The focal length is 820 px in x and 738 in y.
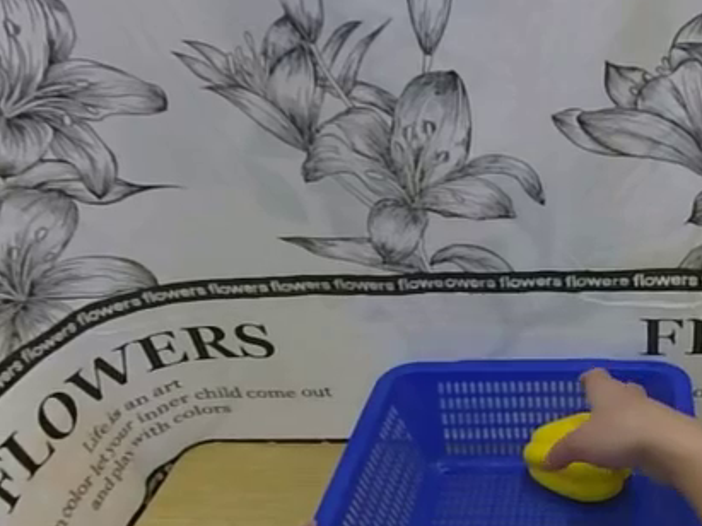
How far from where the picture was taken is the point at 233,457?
82.3 cm

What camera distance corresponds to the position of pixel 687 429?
1.419 ft

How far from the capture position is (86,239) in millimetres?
707

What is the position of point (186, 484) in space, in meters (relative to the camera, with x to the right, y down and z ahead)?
(-0.153, 0.232, 0.808)

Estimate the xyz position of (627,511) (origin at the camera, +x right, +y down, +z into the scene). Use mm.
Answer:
(218, 221, 617)

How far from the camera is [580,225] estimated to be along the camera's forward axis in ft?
2.021

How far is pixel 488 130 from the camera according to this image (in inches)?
23.65

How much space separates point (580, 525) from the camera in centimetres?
62.3

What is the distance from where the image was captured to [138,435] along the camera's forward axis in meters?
0.794

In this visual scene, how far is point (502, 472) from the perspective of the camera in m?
0.702

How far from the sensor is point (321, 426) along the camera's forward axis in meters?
0.797

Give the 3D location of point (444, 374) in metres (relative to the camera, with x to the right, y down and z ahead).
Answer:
(0.080, 0.107, 0.717)
